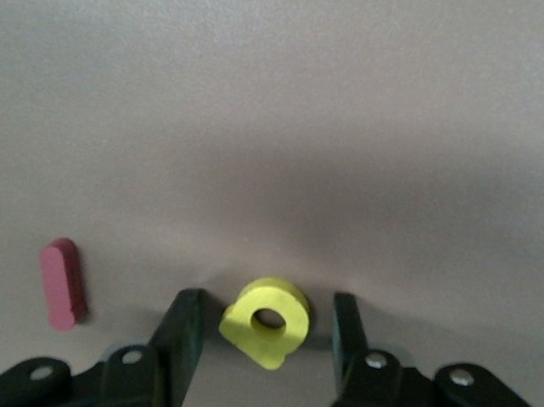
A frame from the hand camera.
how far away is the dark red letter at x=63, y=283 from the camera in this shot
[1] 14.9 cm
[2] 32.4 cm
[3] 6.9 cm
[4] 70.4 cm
1
